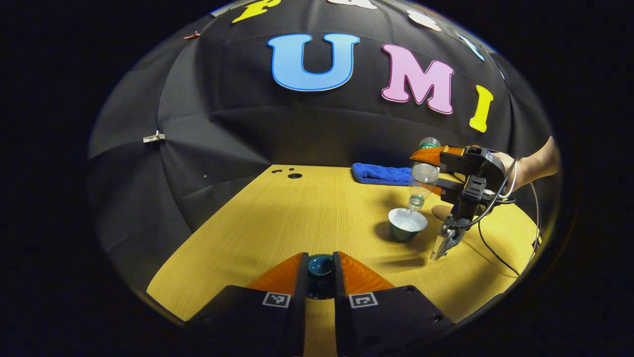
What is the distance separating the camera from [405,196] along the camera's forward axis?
45.9 centimetres

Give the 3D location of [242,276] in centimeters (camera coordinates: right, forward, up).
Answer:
(-11.9, 18.2, -16.4)

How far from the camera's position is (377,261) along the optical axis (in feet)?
0.744

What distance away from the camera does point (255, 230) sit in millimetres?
302

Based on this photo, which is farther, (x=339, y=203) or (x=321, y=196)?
(x=321, y=196)

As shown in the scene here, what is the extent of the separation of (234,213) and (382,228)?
1.148ft

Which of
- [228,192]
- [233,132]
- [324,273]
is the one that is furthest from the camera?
[228,192]

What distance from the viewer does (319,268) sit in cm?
11.9

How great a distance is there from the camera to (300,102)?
0.523 meters

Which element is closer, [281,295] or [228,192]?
[281,295]

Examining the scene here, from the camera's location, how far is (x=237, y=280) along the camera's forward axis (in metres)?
0.172

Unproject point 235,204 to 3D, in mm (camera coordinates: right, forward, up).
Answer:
(-237, 397, -69)

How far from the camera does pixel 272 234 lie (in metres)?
0.292

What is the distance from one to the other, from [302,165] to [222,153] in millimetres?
378

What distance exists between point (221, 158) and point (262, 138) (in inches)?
8.54

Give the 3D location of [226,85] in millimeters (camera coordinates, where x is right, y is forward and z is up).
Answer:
(-381, 446, 441)

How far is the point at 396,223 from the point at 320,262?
0.225 m

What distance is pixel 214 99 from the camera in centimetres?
47.6

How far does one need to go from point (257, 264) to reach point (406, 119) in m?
0.699

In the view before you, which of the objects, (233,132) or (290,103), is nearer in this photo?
(290,103)

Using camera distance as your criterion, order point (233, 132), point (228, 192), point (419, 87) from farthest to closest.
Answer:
point (228, 192) > point (233, 132) > point (419, 87)

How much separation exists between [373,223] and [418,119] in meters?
0.520

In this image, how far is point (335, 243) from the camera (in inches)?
10.93
